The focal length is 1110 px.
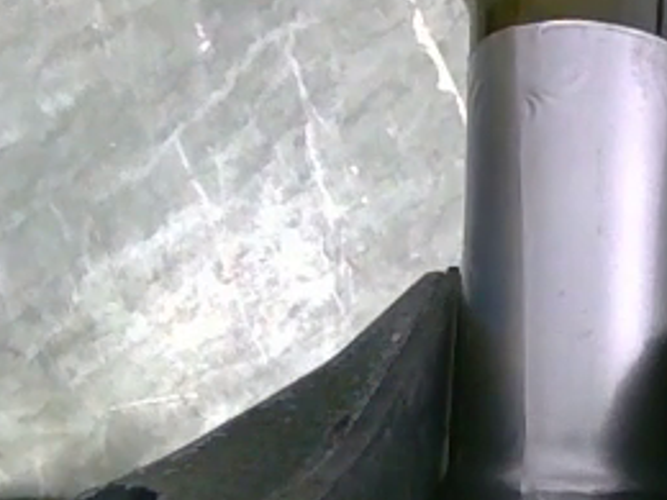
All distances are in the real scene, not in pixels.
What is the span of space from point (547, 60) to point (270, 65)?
0.164m

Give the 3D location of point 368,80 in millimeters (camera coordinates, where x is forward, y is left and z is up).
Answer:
(288, -9, 43)

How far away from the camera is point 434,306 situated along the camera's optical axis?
0.132 metres

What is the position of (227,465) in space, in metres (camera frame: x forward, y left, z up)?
(0.090, 0.007, -0.016)

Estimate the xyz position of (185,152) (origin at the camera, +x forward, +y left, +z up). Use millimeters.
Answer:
(289, 34, 24)

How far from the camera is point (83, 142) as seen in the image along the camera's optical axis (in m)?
0.285

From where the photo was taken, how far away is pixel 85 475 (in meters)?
0.314

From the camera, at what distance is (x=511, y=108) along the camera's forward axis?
0.416ft

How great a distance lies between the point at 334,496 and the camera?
85 mm

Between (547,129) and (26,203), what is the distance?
0.620 feet

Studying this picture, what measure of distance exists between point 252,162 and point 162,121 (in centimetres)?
2.3

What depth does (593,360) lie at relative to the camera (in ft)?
0.390

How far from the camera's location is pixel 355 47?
28.5 centimetres

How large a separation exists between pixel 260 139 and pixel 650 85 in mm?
173

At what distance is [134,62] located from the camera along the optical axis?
0.280m

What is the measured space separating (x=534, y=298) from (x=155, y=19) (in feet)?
0.582

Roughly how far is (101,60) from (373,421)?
0.198 m

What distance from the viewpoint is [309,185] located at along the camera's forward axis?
295 millimetres
